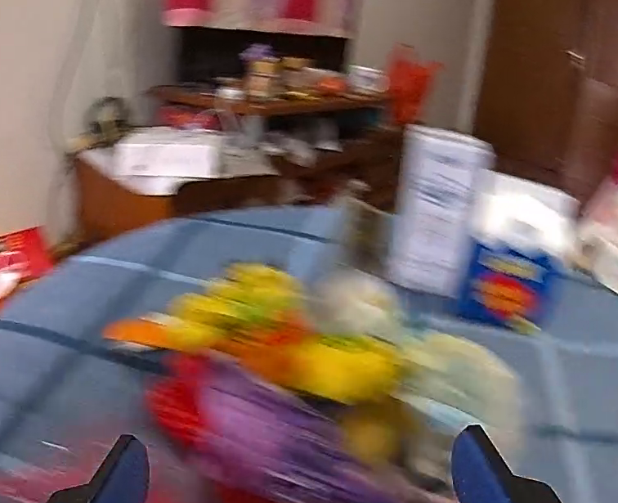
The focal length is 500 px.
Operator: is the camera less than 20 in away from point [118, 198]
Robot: No
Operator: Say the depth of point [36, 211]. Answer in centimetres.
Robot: Looks like 140.5 cm.
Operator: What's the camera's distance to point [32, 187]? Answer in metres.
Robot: Estimated at 1.367 m.
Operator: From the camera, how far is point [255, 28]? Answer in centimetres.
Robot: About 161.1 cm from the camera.
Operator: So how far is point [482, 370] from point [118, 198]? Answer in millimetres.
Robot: ~1283 mm
